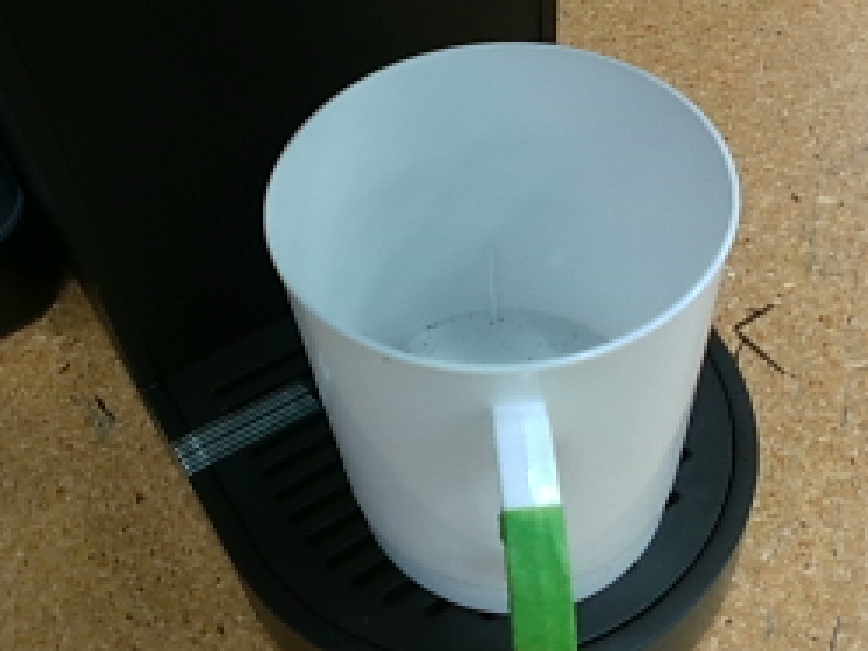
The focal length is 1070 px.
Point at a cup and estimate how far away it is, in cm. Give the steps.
Pixel: (505, 218)
Opposite edges: (409, 573), (543, 47)
Size in the image = √((543 − 409)² + (573 − 47)²) = 543 px
Actual size ≈ 10.1 cm
Distance = focal length × actual size ÷ size in the image = 1070 × 10.1 ÷ 543 = 19.9 cm
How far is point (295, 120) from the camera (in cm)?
22.2
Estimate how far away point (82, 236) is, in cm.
21.4
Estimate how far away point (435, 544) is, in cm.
19.0
